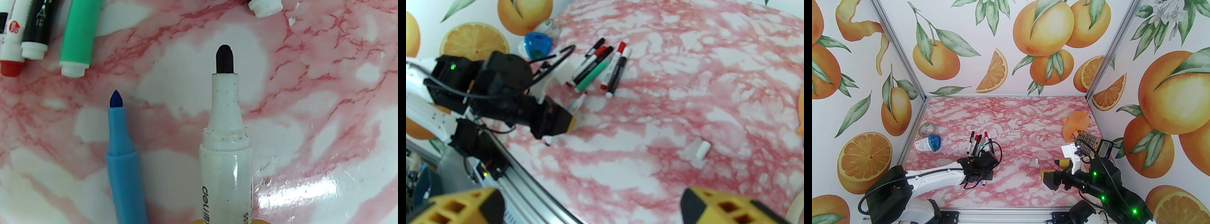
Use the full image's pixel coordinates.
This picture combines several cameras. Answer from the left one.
how much to move the arm left or right and up or down so it lines up with the white-barrelled marker @ (225,152)
In centimeters, please. A rough figure will do.
=> right 0 and up 4
So is the blue pen @ (124,171) left of the fingers, or right of them?
=> left
